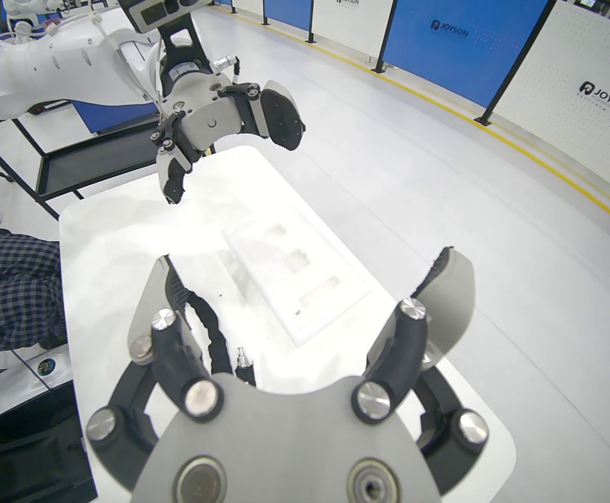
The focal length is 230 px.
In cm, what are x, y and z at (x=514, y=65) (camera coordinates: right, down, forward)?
(203.5, -165.4, 183.6)

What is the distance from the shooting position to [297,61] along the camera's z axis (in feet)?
9.710

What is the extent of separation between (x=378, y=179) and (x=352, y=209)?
1.225ft

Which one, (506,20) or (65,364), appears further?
(506,20)

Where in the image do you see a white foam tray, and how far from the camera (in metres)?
[257, 267], 0.488 metres

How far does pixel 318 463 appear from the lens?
4.8 centimetres

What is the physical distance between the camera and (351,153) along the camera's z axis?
70.08 inches

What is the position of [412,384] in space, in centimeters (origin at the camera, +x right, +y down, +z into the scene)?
(3.3, 4.0, 6.3)

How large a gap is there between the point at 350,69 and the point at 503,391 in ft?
11.575

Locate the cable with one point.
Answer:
(209, 329)

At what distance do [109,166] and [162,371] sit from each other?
128.8cm

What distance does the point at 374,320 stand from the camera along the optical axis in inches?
17.82

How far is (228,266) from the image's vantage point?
0.516 m

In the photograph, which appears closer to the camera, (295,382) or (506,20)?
(295,382)

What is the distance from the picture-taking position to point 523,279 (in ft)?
3.897

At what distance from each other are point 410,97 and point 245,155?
8.485ft

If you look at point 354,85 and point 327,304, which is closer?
point 327,304

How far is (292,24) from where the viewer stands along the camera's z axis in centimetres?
353.3

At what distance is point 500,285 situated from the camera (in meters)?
1.169
